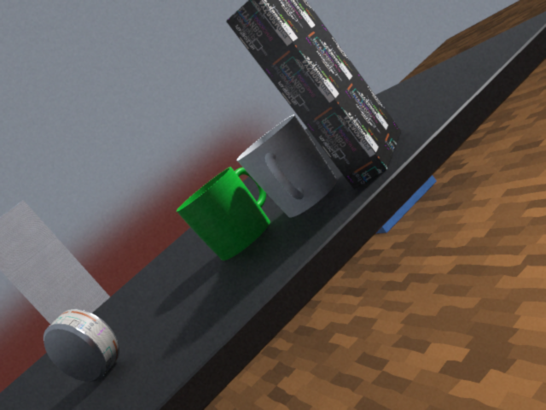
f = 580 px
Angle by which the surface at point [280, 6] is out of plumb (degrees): 0°
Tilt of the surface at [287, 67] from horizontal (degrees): 90°
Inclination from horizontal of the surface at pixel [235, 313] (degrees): 0°
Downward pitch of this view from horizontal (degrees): 10°
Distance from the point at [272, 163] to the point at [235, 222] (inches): 5 inches
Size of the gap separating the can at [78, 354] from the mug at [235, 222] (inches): 6 inches
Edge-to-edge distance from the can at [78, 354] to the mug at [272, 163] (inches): 10 inches
